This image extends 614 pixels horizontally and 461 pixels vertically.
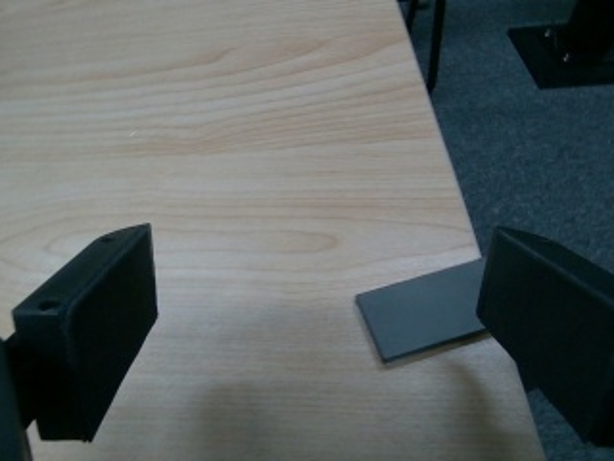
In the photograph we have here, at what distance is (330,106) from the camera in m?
0.186

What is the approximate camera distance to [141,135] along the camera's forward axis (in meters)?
0.183

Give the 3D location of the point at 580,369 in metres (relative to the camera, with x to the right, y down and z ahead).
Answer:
(0.046, 0.023, 0.073)

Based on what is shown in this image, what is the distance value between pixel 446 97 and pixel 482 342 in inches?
47.47

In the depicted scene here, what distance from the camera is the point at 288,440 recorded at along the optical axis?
0.340 feet

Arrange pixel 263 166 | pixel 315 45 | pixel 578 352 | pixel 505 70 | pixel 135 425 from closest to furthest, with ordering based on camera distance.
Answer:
1. pixel 578 352
2. pixel 135 425
3. pixel 263 166
4. pixel 315 45
5. pixel 505 70

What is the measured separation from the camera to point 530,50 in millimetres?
1268

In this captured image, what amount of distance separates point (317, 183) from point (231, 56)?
0.350ft

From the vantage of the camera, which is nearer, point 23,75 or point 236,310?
point 236,310

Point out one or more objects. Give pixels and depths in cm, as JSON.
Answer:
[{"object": "similar dark plate", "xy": [421, 310], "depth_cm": 12.1}]

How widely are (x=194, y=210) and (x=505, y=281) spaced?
106 mm

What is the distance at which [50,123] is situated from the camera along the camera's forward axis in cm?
19.4

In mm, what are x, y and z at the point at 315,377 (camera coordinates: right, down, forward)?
(2, 40, 113)

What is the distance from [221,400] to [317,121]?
119 millimetres

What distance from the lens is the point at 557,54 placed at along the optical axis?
124.0 centimetres

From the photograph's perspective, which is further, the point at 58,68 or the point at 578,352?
the point at 58,68

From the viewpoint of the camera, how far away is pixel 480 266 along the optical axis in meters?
0.129

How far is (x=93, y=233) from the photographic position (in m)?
0.149
